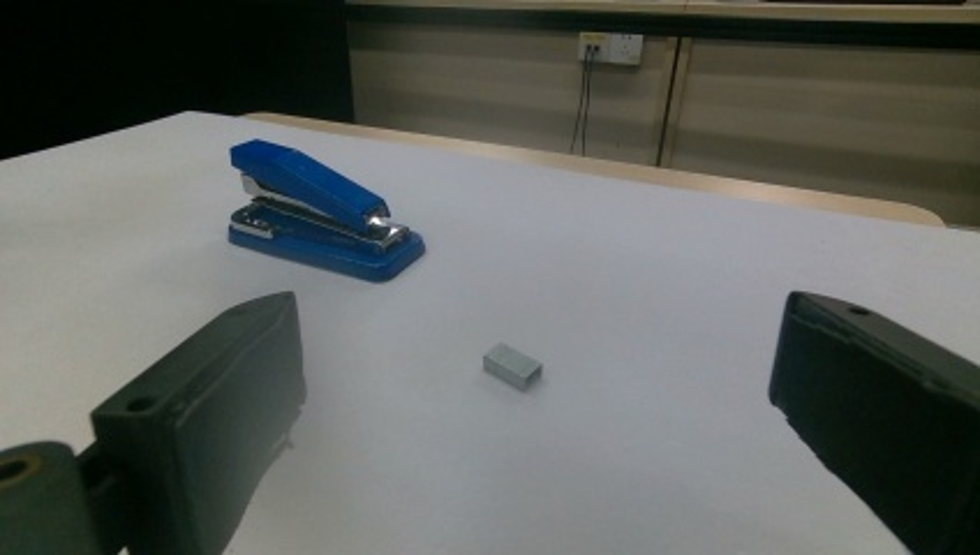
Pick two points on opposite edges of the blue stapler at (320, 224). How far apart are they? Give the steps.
Physical size ≈ 5.8 cm
Edge pixels: (310, 263), (336, 172)
Size in the image = sqrt((336 - 310)^2 + (263 - 172)^2) = 95 px
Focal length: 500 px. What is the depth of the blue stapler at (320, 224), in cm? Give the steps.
Depth = focal length * physical size / size in the image = 500 * 5.8 / 95 = 30.5 cm
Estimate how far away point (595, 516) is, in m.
0.168
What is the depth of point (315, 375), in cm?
22.7
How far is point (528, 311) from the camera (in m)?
0.267
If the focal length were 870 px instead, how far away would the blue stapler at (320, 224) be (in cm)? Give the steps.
Depth = focal length * physical size / size in the image = 870 * 5.8 / 95 = 53.1 cm
